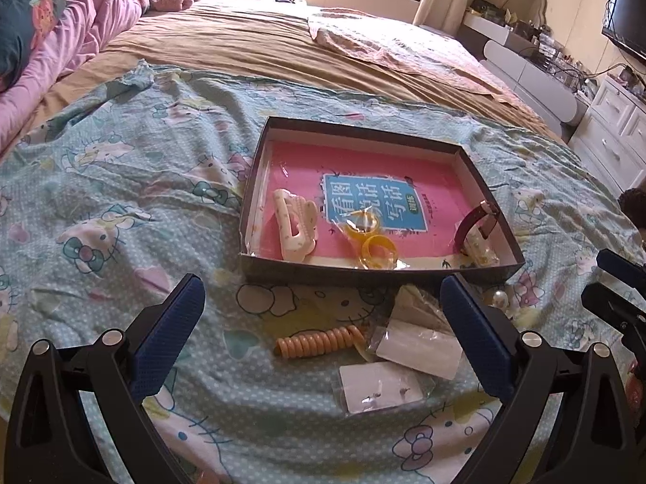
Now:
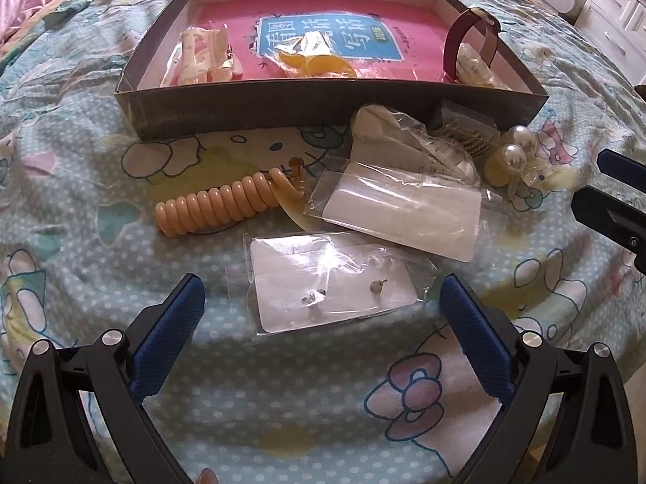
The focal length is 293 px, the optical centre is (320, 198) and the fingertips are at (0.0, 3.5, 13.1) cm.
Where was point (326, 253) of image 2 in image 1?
[379, 374]
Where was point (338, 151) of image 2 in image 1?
[381, 307]
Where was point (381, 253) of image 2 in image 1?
[406, 375]
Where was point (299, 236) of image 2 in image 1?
[364, 364]
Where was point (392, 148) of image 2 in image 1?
[417, 313]
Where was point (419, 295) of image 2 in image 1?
[424, 395]
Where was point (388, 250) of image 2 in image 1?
[410, 373]
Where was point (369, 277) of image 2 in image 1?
[399, 386]
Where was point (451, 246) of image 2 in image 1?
[444, 371]
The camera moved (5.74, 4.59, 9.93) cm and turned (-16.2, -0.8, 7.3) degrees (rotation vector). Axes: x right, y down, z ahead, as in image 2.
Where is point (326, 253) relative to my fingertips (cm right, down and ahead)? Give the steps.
Match in image 1: (379, 374)
Lens distortion: too large to triangulate
Depth by eye ≈ 11.7 cm
Right of the camera = (x − centre x) × depth ÷ focal length = (326 − 320) × 11.7 ÷ 293 = 0.2 cm
Down from the camera = (y − centre y) × depth ÷ focal length = (253 − 198) × 11.7 ÷ 293 = 2.2 cm
From the fingertips = (right, down, depth) − fingertips = (0.2, 2.2, 11.7) − (0.0, 3.5, 13.1) = (0.2, -1.3, -1.4) cm
Between the fingers? maybe
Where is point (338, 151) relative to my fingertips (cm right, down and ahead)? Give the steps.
Match in image 1: (381, 307)
Lens distortion: too large to triangulate
Depth by eye ≈ 16.6 cm
Right of the camera = (x − centre x) × depth ÷ focal length = (338 − 320) × 16.6 ÷ 293 = 1.0 cm
Down from the camera = (y − centre y) × depth ÷ focal length = (151 − 198) × 16.6 ÷ 293 = -2.7 cm
From the fingertips = (right, down, depth) − fingertips = (1.0, -2.7, 16.6) − (0.0, 3.5, 13.1) = (1.0, -6.2, 3.5) cm
Between the fingers? no
